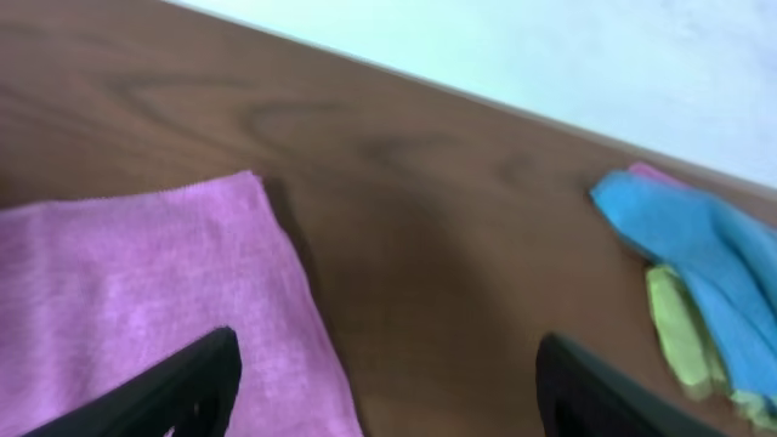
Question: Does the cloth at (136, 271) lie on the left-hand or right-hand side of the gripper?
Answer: left

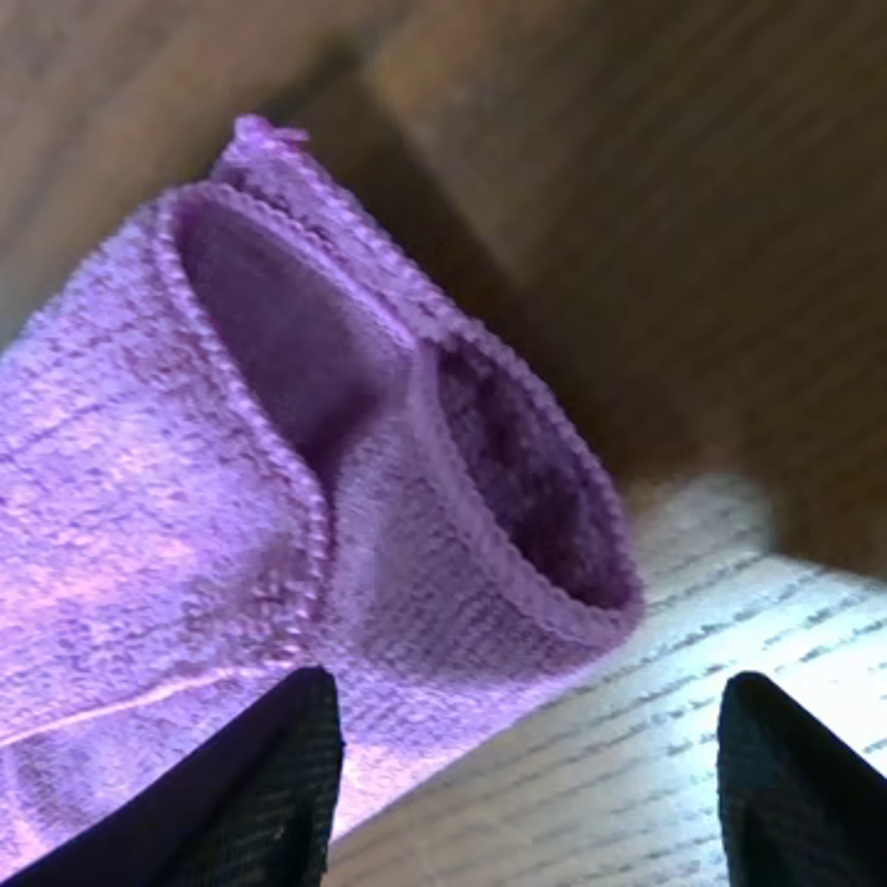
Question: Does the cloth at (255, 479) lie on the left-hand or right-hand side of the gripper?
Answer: left

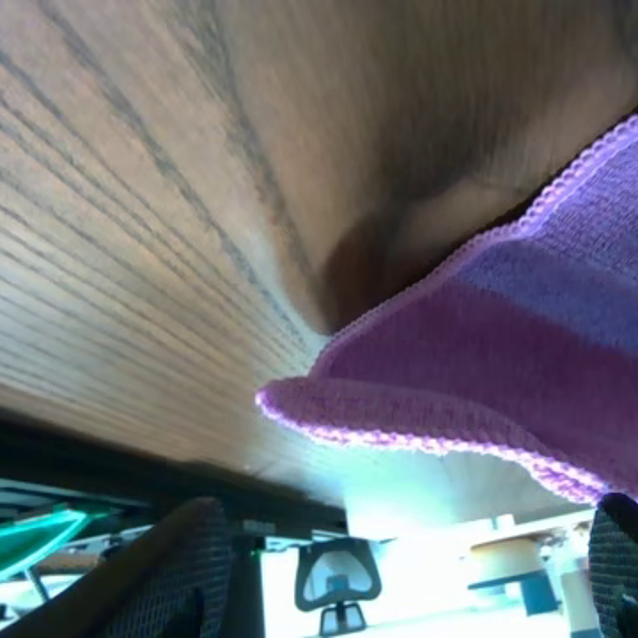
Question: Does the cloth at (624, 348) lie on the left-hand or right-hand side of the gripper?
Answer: right

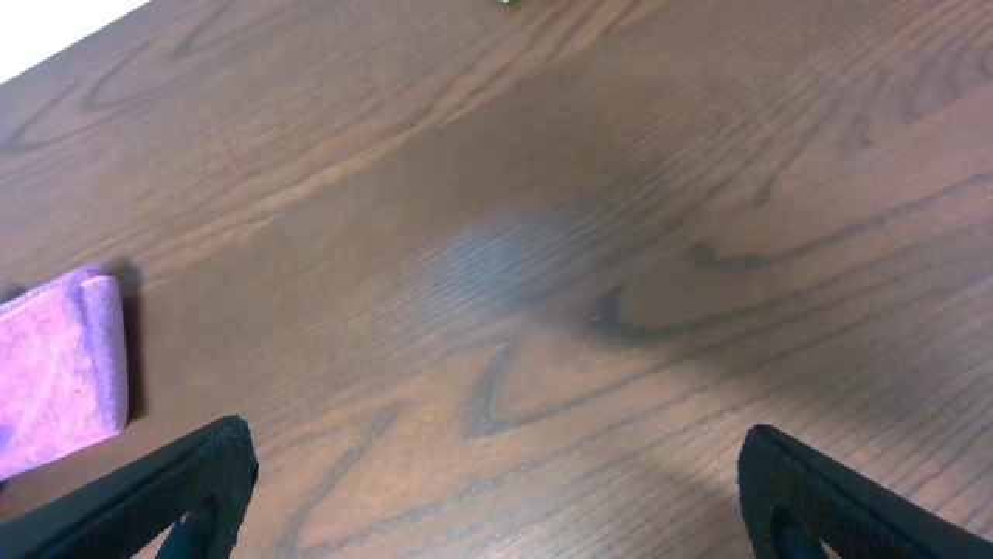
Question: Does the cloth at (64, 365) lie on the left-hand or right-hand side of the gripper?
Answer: left

